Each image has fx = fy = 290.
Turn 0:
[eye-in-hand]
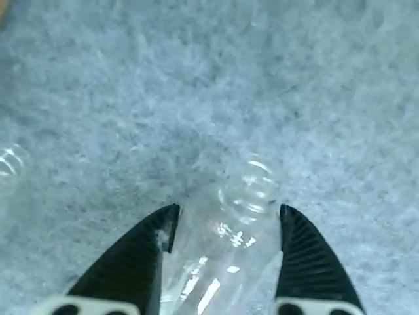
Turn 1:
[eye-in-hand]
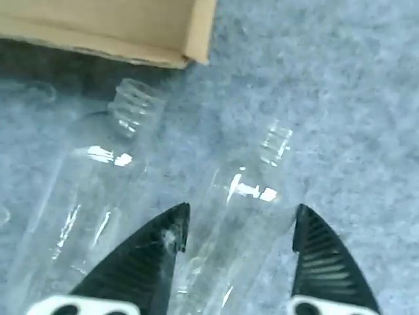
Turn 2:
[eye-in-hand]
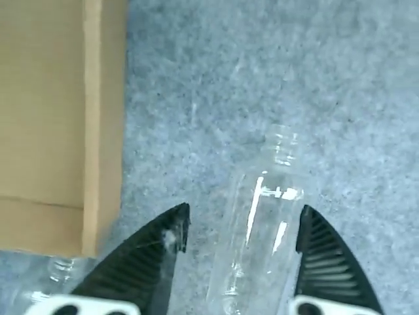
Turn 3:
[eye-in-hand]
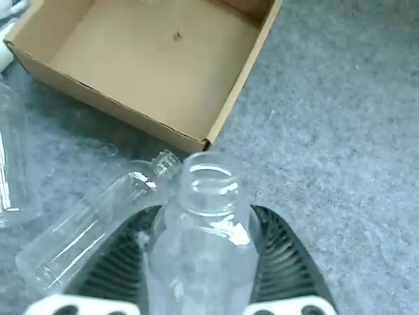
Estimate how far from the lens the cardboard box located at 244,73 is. 8.4 inches
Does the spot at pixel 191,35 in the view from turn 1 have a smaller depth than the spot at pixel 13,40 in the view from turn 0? yes
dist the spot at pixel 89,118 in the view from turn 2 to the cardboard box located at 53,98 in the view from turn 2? 2.1 inches
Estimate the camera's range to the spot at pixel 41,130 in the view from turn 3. 8.6 inches
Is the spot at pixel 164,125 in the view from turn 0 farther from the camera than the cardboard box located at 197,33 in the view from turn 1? yes
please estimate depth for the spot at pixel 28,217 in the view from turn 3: 7.9 inches
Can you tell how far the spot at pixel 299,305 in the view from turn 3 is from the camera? 2.9 inches
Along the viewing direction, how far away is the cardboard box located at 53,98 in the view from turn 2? 5.8 inches
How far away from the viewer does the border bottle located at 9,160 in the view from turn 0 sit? 5.3 inches
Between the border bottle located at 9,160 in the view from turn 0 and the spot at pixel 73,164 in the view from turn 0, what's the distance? 1.1 inches
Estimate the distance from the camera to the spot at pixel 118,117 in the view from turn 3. 8.8 inches
